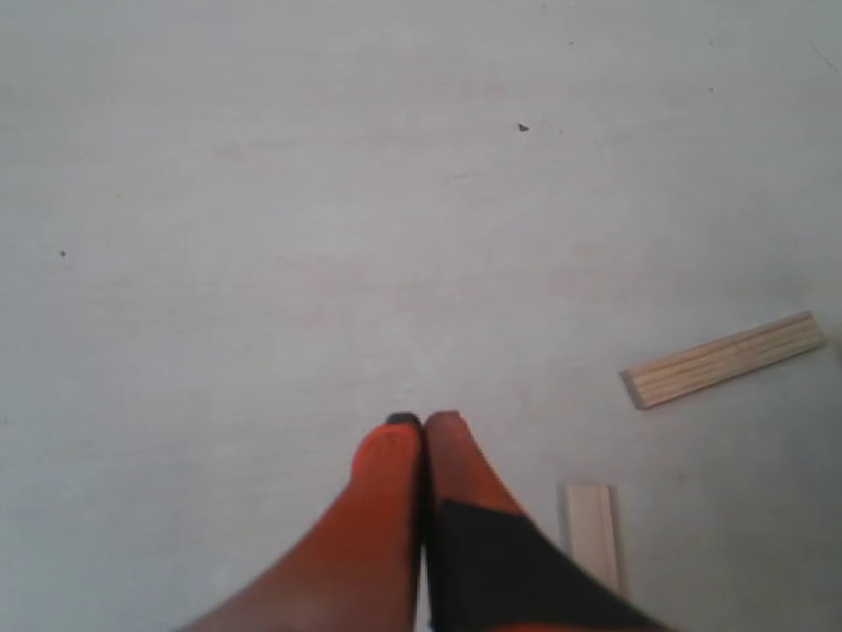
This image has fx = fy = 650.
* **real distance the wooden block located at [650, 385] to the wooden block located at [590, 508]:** 6.4 cm
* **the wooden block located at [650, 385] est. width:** 1.8 cm
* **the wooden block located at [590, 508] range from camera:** 26.7 cm
